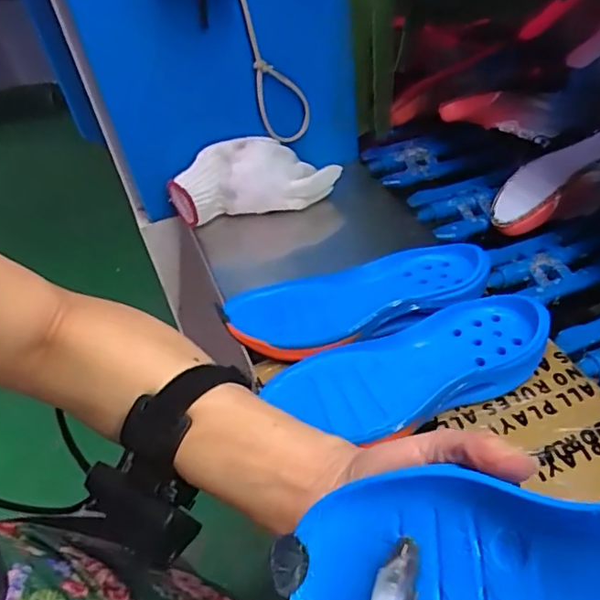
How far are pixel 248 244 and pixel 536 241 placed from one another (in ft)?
1.109

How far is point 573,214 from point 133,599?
59.1cm

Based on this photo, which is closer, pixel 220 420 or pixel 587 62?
pixel 220 420

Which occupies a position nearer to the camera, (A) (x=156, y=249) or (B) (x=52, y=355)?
(B) (x=52, y=355)

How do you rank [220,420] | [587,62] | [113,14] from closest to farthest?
1. [220,420]
2. [113,14]
3. [587,62]

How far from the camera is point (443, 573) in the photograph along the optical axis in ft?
0.713

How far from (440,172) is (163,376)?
570mm

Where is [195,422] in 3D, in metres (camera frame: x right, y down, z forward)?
(-0.055, 0.066, 0.313)

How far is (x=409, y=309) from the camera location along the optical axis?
490 millimetres

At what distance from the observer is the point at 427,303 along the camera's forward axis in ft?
1.596

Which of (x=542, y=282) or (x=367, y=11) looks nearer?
(x=542, y=282)

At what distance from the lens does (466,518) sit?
216 mm

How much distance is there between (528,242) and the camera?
2.067 feet

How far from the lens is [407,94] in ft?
2.725

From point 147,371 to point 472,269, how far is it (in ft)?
1.026

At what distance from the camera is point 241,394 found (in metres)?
0.331

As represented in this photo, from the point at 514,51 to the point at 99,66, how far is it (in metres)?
0.623

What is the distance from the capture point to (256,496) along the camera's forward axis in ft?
0.954

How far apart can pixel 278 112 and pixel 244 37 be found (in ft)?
0.302

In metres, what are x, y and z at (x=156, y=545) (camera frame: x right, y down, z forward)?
(-0.080, 0.139, 0.331)

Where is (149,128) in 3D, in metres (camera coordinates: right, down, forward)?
(-0.160, -0.186, 0.634)

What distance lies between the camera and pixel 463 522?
0.217 m

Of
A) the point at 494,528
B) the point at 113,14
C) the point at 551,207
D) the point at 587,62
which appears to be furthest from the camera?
the point at 587,62
